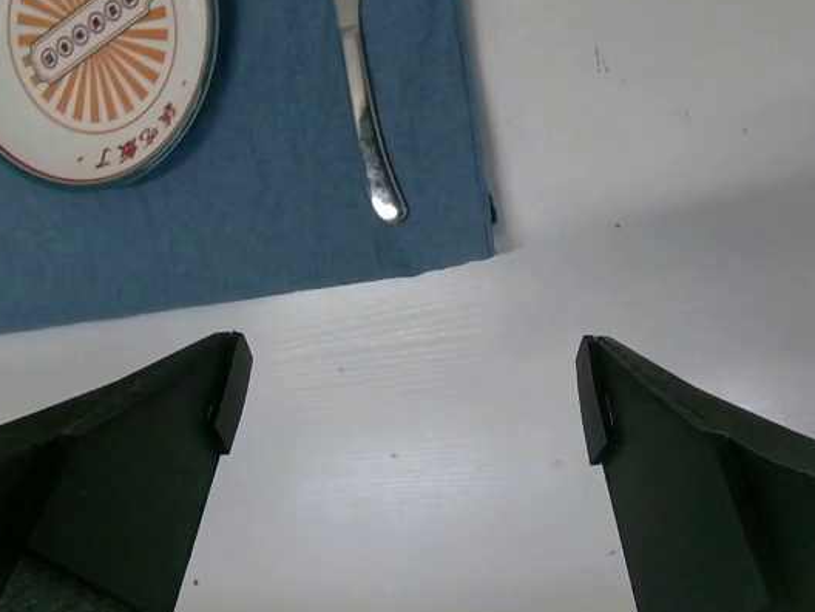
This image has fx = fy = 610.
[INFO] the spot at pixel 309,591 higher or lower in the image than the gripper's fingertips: Lower
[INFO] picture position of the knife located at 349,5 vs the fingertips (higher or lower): Higher
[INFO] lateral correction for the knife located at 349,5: Left
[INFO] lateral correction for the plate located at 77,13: Left
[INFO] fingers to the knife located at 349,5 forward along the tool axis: 25.1 cm
